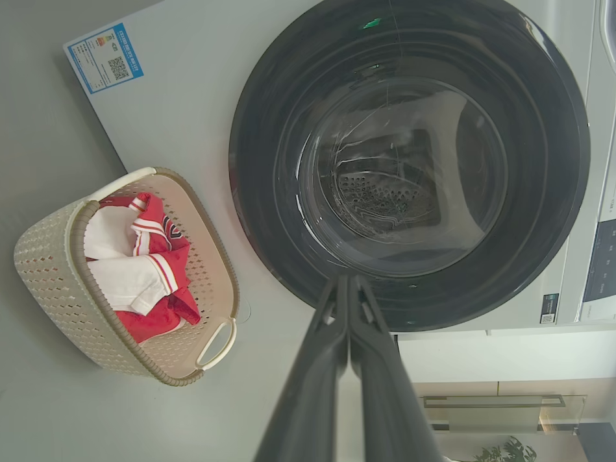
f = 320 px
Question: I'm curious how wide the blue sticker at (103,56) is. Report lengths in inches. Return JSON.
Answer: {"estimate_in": 2.4}

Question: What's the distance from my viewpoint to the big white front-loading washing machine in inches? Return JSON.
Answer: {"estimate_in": 14.4}

